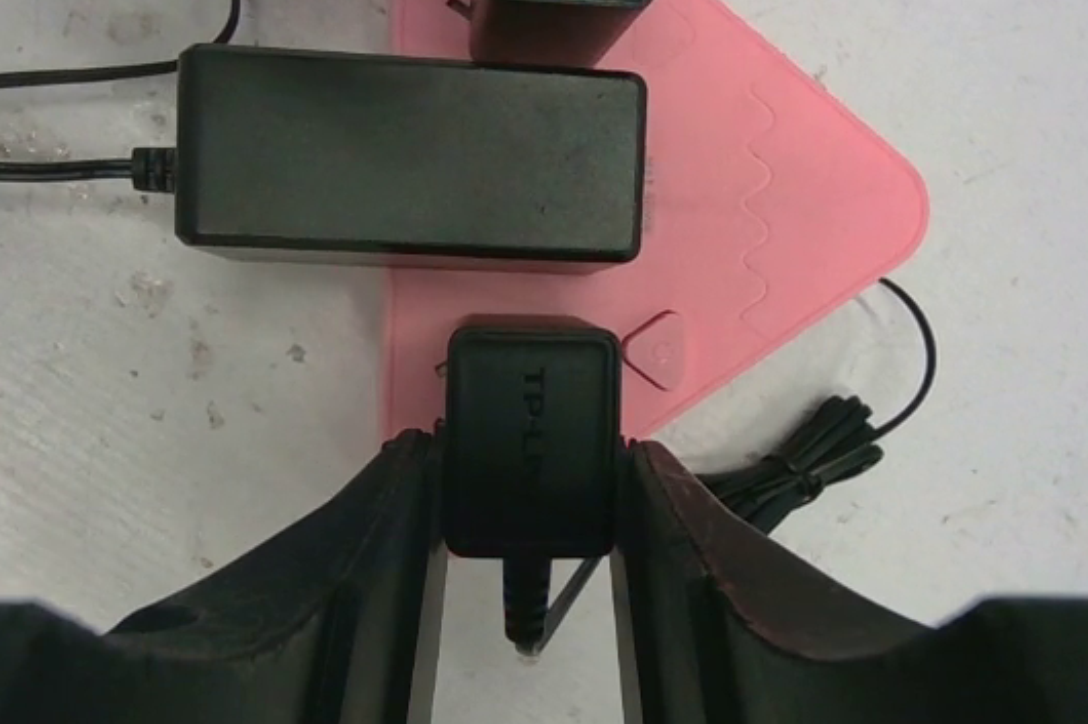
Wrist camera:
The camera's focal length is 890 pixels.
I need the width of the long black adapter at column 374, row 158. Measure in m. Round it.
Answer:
0.03
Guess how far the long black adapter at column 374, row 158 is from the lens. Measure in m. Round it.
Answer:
0.13
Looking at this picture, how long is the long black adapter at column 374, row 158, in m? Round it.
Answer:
0.07
